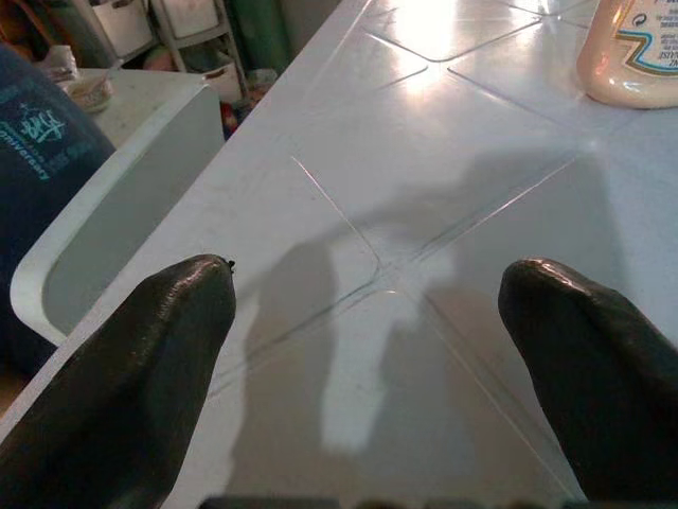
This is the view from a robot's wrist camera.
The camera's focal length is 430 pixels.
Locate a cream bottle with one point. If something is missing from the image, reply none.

(x=636, y=54)

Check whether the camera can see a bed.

no

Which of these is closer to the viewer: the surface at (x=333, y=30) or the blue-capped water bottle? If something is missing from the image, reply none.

none

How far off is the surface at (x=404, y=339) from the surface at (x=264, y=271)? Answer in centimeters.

6

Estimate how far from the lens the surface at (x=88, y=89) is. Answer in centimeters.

89

